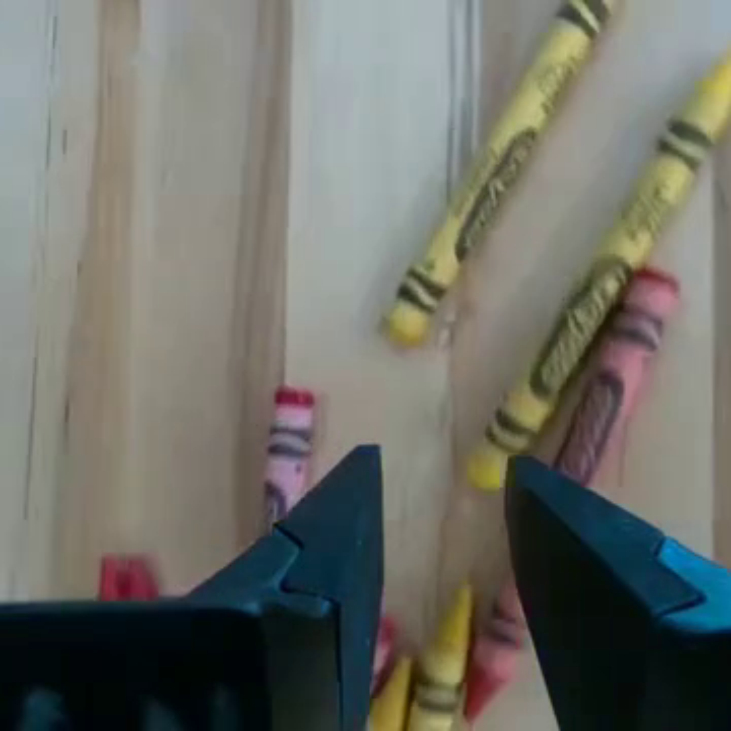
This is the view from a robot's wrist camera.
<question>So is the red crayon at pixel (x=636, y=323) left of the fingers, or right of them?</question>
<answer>right</answer>
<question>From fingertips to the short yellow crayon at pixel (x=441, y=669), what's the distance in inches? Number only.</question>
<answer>1.9</answer>
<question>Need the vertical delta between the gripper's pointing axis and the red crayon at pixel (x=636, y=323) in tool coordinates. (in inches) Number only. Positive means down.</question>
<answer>-0.8</answer>
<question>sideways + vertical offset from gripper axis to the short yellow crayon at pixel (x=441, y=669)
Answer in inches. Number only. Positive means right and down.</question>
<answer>-0.1, 1.8</answer>
